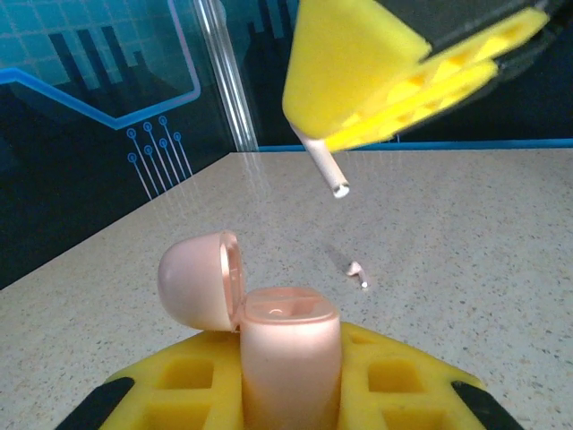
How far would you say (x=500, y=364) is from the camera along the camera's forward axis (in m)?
0.227

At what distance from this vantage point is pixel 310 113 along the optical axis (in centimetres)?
9.3

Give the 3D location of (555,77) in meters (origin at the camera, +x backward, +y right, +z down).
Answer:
(-0.487, 0.380, -0.193)

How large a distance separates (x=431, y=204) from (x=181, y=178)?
49.6 cm

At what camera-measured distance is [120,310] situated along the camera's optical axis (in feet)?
1.228

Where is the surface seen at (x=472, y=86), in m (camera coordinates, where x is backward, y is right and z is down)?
(-0.112, 0.060, -0.042)

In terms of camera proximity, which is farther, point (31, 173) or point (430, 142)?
point (430, 142)

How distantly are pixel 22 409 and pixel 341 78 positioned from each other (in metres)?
0.361

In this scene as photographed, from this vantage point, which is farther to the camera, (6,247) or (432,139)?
(432,139)

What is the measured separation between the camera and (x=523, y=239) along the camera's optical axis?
1.078ft

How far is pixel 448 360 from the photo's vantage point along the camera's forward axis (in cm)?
23.9

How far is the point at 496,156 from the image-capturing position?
496 millimetres

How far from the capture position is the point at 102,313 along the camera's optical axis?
377 millimetres

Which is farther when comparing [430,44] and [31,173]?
[31,173]

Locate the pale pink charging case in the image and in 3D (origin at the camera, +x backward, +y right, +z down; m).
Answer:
[288,354], at (-0.060, 0.000, 0.024)

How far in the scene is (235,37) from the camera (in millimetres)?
734

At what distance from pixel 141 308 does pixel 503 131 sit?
0.585 meters

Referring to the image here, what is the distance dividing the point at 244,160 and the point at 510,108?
48.5 cm
